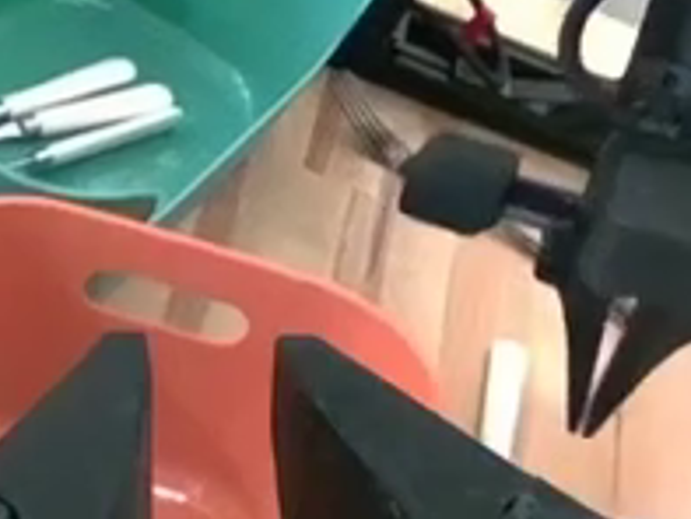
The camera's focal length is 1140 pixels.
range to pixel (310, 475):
9.2 cm
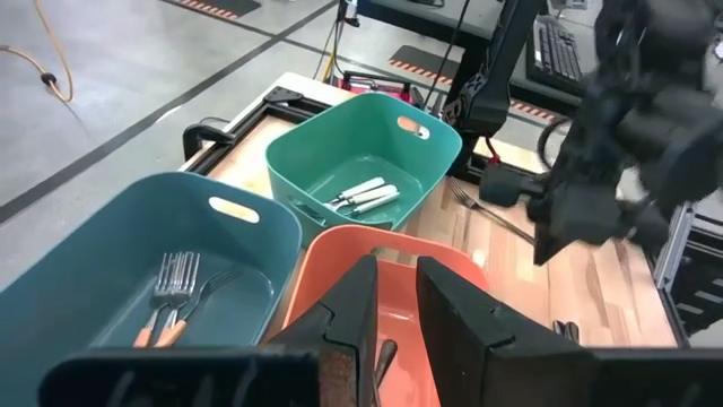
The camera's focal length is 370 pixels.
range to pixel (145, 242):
40.2 cm
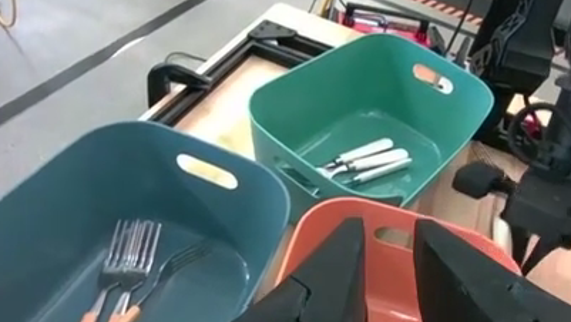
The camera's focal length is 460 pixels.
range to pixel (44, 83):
194.1 cm
